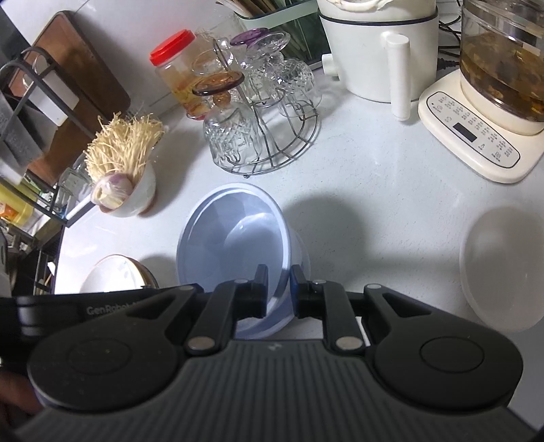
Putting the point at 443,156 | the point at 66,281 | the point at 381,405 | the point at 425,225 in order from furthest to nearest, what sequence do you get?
the point at 66,281 → the point at 443,156 → the point at 425,225 → the point at 381,405

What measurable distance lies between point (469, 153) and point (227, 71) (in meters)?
0.286

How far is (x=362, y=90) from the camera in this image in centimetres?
32.2

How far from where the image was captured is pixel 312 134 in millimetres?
327

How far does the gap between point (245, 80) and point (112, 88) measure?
1.077 feet

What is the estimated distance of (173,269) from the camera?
0.307 m

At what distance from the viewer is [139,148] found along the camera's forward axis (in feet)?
1.071

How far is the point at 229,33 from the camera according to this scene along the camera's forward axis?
1.159 feet

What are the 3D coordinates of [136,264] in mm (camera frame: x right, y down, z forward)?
(-168, 67, 265)

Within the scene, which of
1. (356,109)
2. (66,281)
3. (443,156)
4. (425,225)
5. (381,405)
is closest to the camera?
(381,405)

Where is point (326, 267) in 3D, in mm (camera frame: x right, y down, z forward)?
(50, 58, 244)

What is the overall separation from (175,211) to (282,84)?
0.237 meters

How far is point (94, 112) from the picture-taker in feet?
1.238

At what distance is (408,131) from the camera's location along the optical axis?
0.937 feet

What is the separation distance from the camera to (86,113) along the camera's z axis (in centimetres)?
36.4

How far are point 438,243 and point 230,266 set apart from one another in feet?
0.661

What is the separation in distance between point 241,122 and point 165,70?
0.238 m

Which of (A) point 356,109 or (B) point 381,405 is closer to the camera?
(B) point 381,405

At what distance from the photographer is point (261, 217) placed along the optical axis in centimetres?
20.4

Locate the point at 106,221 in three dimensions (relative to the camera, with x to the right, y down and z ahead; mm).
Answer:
(-340, 25, 423)

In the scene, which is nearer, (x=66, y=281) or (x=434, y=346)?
(x=434, y=346)

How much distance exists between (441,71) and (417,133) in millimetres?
144

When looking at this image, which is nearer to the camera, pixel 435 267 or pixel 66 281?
pixel 435 267
